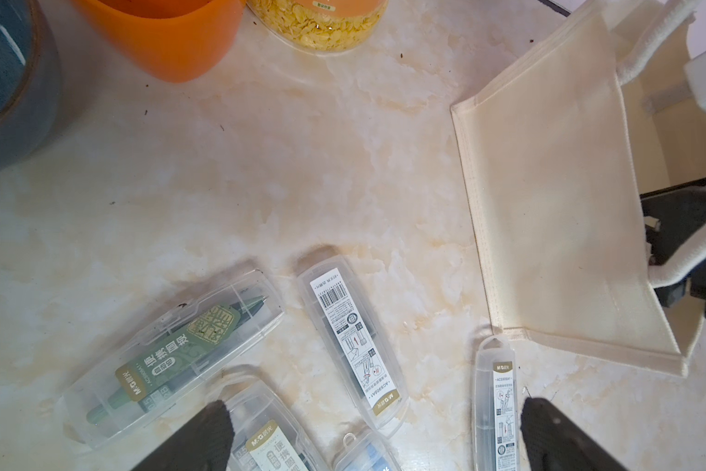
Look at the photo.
<question>Would the canvas bag at (565,147) appear on the right or left if this photo were shown mirrored?</question>
<answer>left</answer>
<question>Which border of the frame, left or right, lies furthest from the canvas bag at (565,147)?</question>
<answer>left</answer>
